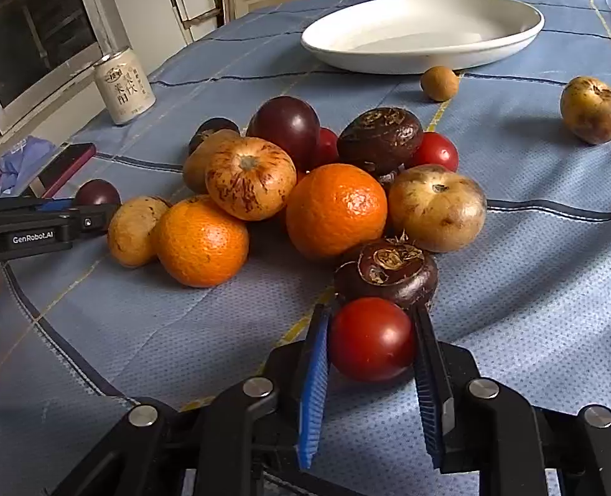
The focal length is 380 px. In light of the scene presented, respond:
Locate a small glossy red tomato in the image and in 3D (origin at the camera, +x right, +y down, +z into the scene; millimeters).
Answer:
(371, 340), at (18, 26, 105)

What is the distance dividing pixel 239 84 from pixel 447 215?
0.34 m

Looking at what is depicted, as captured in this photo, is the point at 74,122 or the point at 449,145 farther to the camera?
the point at 74,122

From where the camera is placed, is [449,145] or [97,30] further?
[97,30]

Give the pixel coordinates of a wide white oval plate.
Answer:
(423,41)

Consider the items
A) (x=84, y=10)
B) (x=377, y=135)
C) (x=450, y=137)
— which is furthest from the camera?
(x=84, y=10)

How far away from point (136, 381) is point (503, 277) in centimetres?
16.2

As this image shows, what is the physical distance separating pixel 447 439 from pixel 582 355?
0.08m

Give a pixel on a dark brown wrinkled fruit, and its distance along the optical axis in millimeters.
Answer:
(387,271), 143 millimeters

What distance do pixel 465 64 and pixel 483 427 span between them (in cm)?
28.8

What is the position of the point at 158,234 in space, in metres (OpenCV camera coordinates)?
(-0.070, -0.006, 0.173)

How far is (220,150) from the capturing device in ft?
0.55

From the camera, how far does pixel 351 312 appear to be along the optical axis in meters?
0.11

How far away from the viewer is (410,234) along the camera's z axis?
15.6 centimetres

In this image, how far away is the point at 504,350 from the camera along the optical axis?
4.58 inches

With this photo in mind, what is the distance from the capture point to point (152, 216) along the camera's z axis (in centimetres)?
19.4

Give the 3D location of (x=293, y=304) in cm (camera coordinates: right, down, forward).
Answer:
(-0.6, 2.5, 16.7)

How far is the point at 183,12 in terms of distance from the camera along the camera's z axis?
1.41m

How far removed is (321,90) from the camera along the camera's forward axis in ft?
1.07

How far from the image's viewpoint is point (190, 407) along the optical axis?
0.436ft
